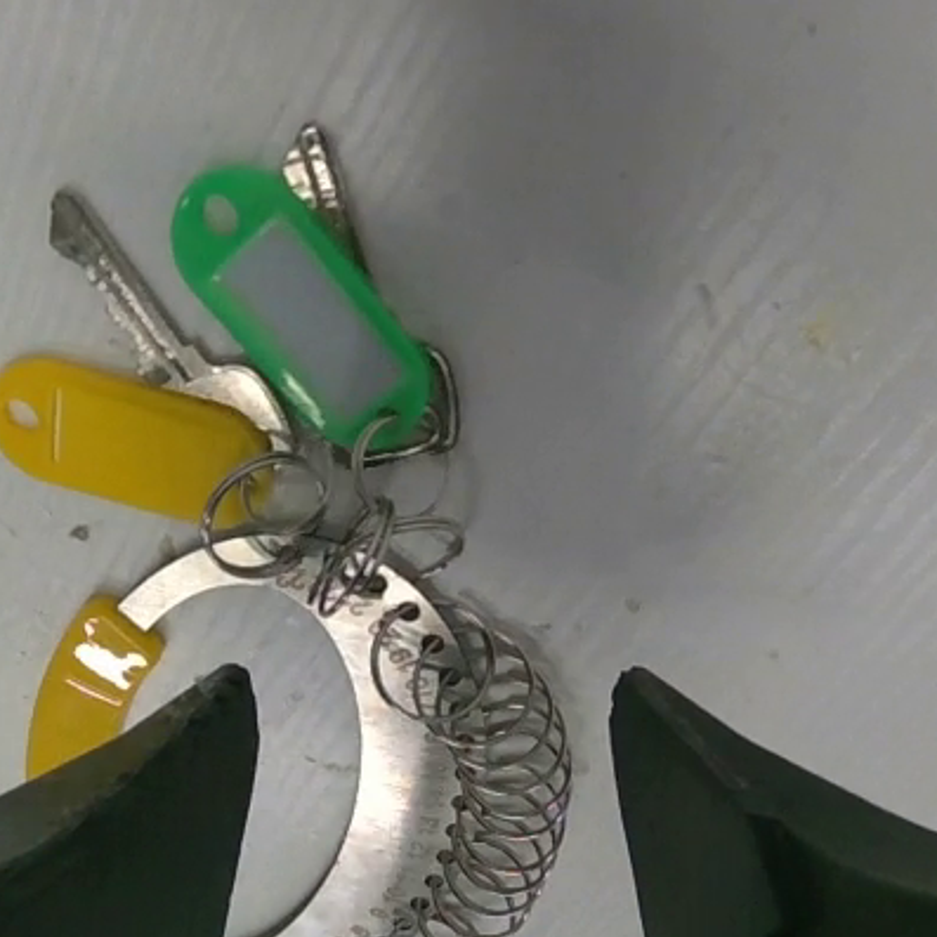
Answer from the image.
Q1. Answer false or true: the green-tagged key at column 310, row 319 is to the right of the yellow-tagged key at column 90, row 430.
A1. true

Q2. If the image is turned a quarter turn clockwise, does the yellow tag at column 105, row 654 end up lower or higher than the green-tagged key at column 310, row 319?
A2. higher

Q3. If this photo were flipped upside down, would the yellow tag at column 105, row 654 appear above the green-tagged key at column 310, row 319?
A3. yes

